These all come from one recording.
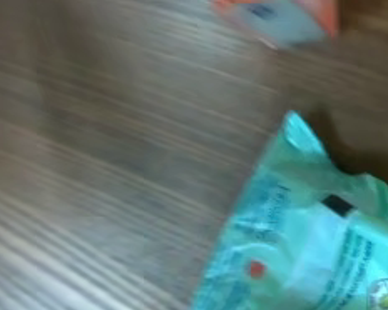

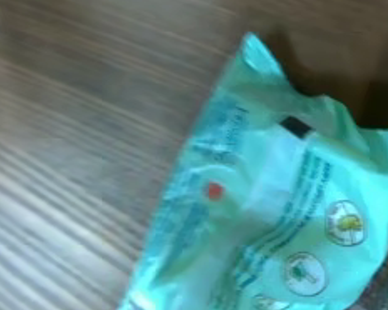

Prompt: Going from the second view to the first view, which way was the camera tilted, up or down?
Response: up

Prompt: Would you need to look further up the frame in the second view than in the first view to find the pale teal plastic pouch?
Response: yes

